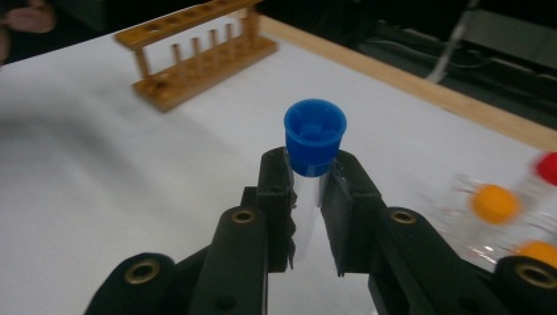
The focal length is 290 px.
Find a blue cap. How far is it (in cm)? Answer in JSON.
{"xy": [314, 117], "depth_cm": 7.2}
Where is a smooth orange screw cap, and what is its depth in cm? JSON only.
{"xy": [495, 204], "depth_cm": 15.4}
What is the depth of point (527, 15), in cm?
147.4
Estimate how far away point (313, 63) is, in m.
0.482
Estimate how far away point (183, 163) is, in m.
0.318
